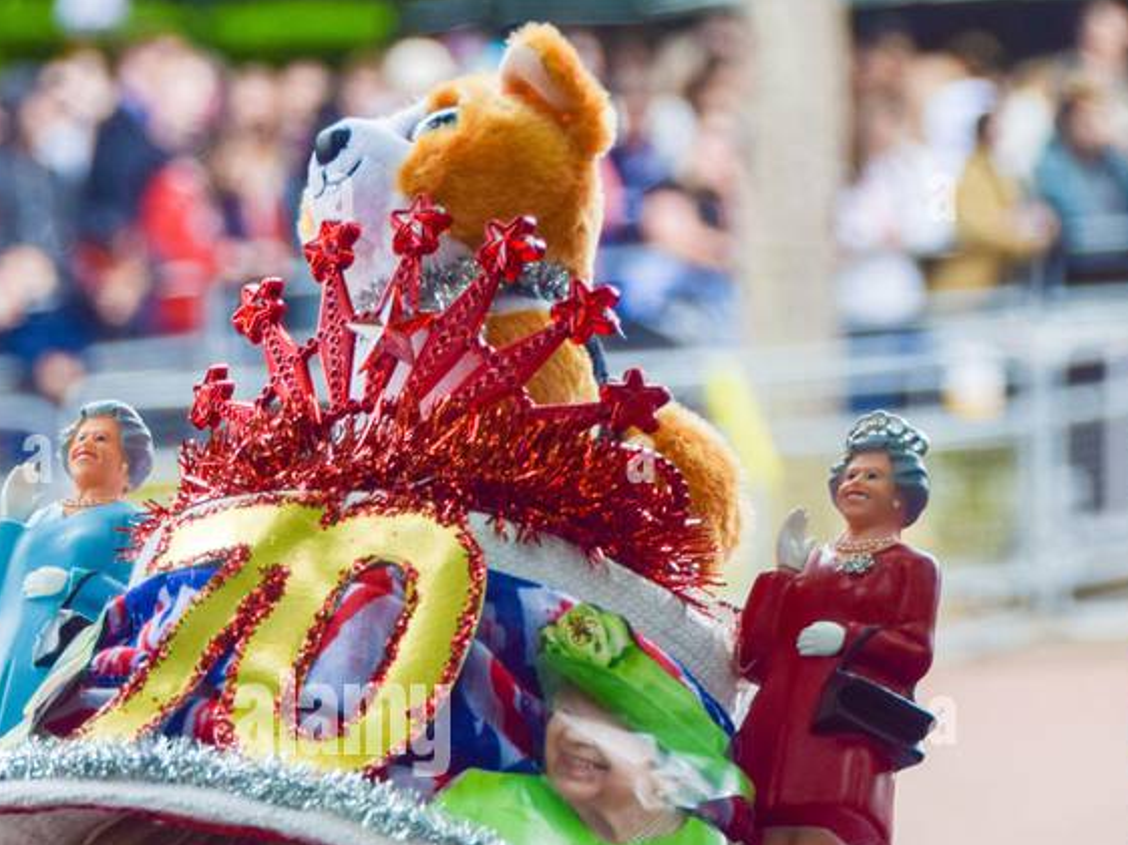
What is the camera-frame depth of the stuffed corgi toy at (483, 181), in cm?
227.7
